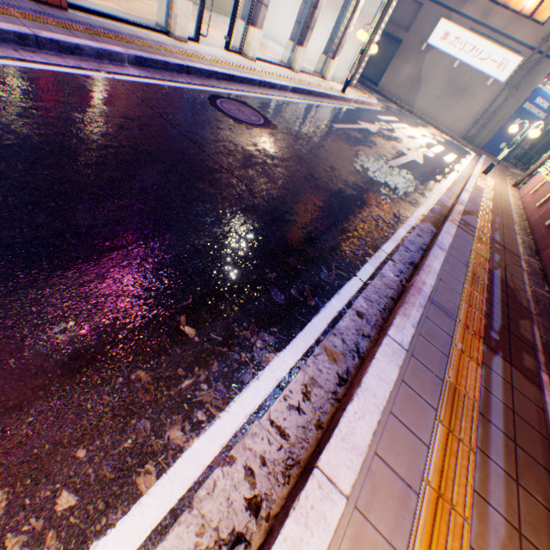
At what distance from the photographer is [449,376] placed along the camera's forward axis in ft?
8.07

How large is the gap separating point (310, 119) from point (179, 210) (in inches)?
260

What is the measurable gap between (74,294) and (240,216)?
1.88m

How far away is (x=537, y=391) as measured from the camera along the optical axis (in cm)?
284

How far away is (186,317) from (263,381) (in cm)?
75

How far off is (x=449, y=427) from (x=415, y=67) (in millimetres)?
27353

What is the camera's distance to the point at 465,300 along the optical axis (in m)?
3.58

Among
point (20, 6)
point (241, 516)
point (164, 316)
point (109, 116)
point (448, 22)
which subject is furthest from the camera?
point (448, 22)

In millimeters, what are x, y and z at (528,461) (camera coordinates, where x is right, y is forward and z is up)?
(1990, 2162, -1470)

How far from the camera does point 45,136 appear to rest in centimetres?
290

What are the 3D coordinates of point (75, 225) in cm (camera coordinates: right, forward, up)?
(-166, 228, 41)

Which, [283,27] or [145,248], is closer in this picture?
[145,248]

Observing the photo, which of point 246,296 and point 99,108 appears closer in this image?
point 246,296

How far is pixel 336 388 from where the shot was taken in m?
2.17

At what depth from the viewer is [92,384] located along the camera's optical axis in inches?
62.3

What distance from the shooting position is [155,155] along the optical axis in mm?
3471

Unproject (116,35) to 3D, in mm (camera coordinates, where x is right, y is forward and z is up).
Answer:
(-3128, 5426, 4722)

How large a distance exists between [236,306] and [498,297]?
13.0ft

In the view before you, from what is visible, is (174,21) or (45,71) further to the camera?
(174,21)

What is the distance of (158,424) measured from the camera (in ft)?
5.18

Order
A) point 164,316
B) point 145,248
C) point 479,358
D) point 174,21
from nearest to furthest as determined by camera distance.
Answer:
point 164,316 < point 145,248 < point 479,358 < point 174,21

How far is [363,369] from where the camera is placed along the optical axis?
224cm

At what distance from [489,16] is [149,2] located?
21.7m
